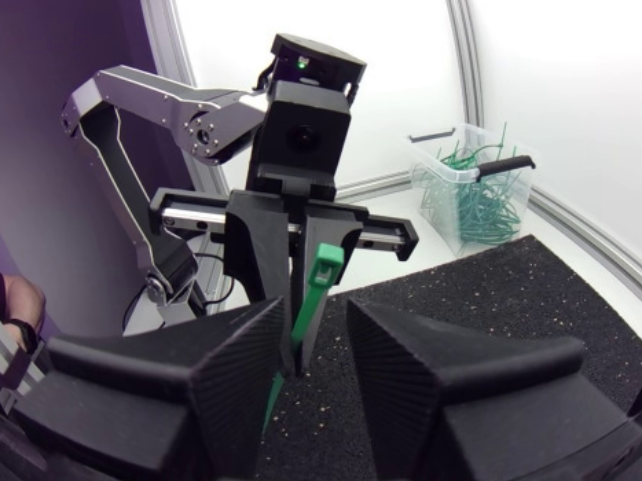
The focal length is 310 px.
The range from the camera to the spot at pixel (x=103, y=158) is 31.2 centimeters.
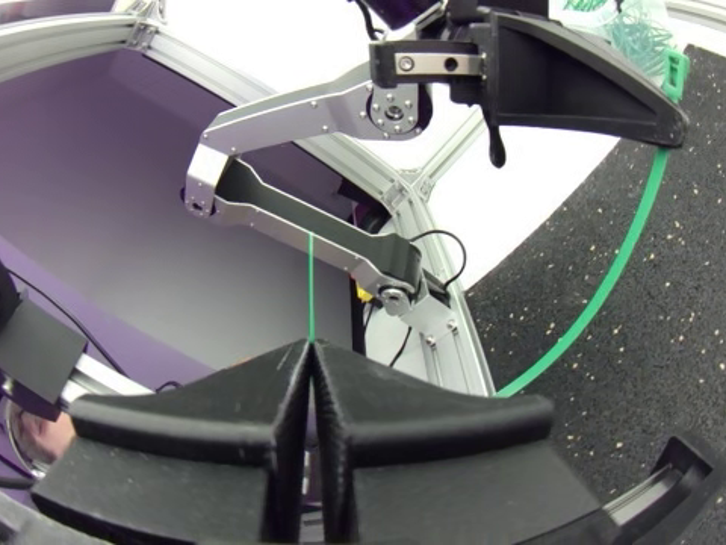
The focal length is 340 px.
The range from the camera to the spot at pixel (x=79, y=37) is 31.8 centimeters.
